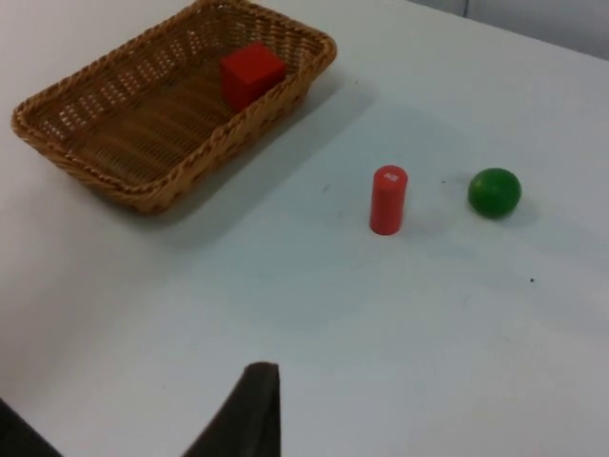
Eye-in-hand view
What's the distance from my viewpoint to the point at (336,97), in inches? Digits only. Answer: 25.5
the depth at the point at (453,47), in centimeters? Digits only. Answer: 70.3
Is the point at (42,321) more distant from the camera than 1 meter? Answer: nope
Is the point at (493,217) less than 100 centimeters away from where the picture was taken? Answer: yep
